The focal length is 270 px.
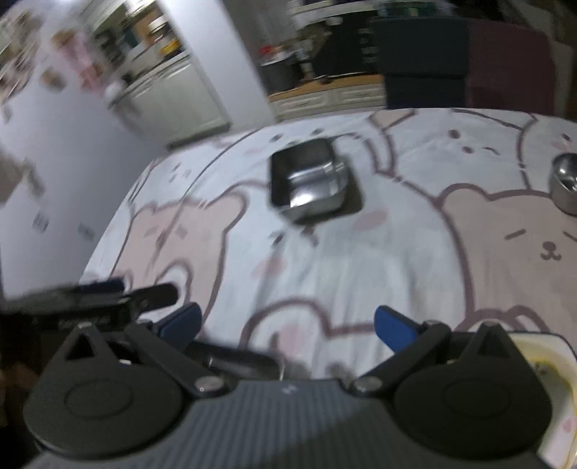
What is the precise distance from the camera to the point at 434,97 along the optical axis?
882mm

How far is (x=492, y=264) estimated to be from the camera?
23.8 cm

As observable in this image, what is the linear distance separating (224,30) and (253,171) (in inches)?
70.48

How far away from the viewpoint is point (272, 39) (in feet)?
6.04

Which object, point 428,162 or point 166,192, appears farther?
point 166,192

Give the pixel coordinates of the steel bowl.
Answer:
(566, 185)

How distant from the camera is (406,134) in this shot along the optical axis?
0.40m

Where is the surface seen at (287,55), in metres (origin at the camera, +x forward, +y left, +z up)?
(1.697, 0.011, 1.465)

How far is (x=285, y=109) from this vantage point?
2040 millimetres

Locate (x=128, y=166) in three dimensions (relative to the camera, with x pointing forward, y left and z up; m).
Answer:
(0.954, 0.679, 0.331)

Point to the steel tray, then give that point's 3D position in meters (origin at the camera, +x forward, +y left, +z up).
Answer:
[311, 182], at (0.413, -0.036, 0.099)

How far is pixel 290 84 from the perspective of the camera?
186.2 centimetres

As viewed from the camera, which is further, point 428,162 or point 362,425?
point 428,162

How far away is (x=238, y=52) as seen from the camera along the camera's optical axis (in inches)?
64.05

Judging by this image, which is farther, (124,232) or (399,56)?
(399,56)

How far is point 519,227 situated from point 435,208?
0.400 ft

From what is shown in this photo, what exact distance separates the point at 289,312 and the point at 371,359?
10.7 cm

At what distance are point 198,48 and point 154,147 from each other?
1223 millimetres

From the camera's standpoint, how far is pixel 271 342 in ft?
0.94
